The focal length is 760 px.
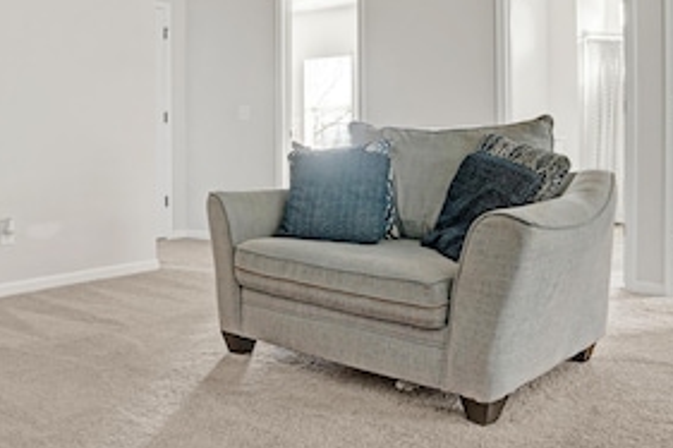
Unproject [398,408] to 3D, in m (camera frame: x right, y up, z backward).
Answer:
(0.21, -0.59, -2.60)

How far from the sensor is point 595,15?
24.8ft

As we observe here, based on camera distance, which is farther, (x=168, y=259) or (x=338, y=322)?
(x=168, y=259)

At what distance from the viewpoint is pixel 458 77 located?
4.92 meters

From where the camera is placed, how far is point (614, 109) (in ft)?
25.3

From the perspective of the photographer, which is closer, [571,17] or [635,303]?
[635,303]

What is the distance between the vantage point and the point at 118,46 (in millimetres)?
4824

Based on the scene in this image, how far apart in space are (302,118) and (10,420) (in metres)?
7.54

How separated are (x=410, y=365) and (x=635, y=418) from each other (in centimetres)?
72

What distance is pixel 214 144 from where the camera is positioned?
6.40 meters

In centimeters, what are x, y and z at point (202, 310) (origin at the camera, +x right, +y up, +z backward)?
(-68, -43, -398)

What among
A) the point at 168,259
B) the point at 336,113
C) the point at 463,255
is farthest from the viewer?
the point at 336,113

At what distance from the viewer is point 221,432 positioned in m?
2.39

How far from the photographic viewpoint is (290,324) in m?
2.92

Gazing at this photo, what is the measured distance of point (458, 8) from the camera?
4866 millimetres

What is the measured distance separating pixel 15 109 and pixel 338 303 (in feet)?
8.61

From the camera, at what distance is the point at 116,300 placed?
4226mm

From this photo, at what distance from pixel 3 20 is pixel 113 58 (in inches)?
29.5

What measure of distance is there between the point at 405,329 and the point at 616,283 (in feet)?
8.08

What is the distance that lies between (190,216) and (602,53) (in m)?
4.40

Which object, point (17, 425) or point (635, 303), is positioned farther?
point (635, 303)

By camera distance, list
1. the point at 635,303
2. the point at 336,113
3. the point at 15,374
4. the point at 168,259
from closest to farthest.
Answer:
the point at 15,374
the point at 635,303
the point at 168,259
the point at 336,113

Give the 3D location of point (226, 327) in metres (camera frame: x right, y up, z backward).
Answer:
(-0.45, -0.41, -3.17)
